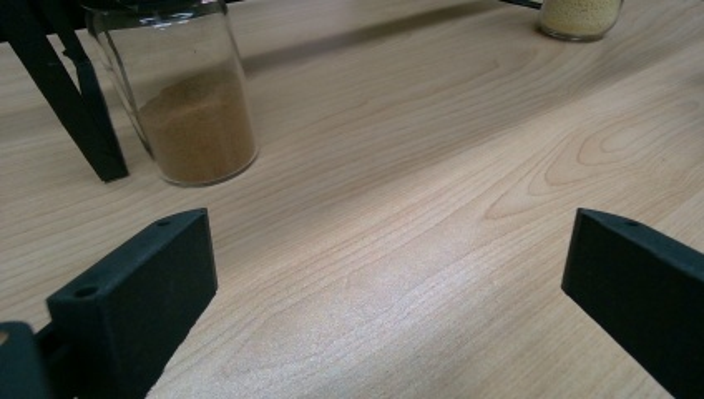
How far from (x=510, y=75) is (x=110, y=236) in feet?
0.786

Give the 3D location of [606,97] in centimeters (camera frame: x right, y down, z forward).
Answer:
(15.2, -6.0, 21.1)

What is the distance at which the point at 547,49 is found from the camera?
26.9 cm

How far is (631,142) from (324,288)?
169mm

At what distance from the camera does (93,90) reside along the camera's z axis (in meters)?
0.217

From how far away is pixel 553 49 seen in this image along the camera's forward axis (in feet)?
0.882

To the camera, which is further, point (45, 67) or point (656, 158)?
point (656, 158)

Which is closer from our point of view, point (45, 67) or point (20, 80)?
point (45, 67)

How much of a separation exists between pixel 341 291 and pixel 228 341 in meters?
0.036

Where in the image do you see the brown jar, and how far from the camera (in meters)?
[196,107], 0.137 meters

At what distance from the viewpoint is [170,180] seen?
157 millimetres

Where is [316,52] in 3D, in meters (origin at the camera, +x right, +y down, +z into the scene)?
(-0.025, -0.110, 0.269)

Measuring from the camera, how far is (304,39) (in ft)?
0.954

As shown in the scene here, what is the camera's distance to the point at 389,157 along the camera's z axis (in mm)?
170

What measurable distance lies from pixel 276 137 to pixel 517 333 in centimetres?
13.8

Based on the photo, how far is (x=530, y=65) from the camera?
24.6 cm

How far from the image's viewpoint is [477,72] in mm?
240

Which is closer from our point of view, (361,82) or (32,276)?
(32,276)
